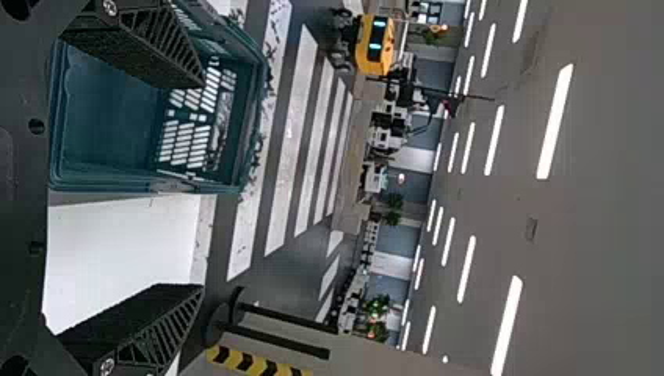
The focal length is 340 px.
Can you tell how far the crate at pixel (102, 116) is from the camera? Answer in a sentence.
Answer: The scene depth at the crate at pixel (102, 116) is 0.4 m.
I'd like the distance from the camera to the spot at (321, 35). Answer in a sentence.
Answer: The distance from the camera to the spot at (321, 35) is 3.8 m.
Between the spot at (232, 129) and the spot at (490, 287), how much farther out is the latter? Answer in a sentence.
Answer: Along the optical axis, the spot at (490, 287) is offset behind the spot at (232, 129) by 4.3 m.
If I'm looking through this camera, how far away is the spot at (115, 93)? Answer in a sentence.
Answer: From the lens, the spot at (115, 93) is about 0.4 m away.
